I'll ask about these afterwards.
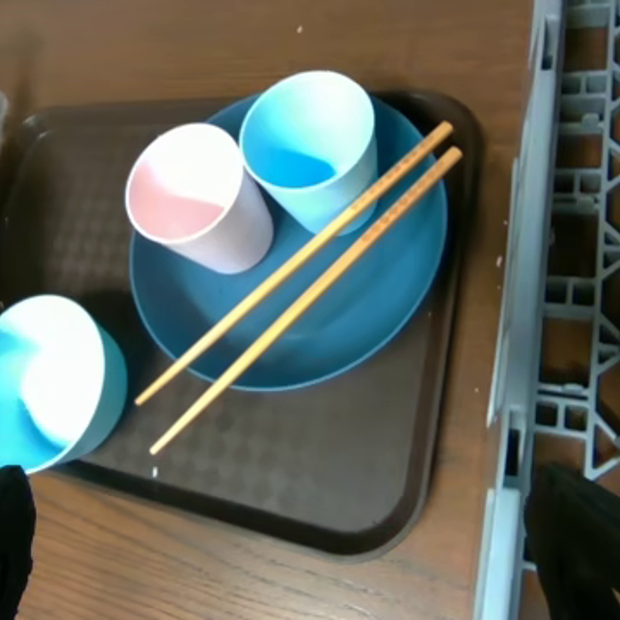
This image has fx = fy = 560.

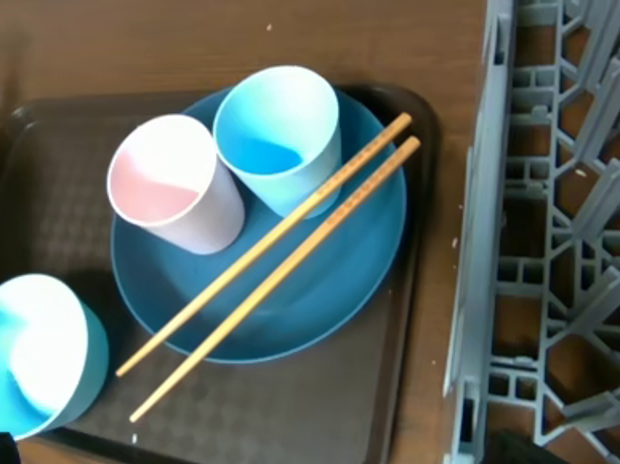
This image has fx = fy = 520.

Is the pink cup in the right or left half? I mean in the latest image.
left
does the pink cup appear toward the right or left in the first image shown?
left
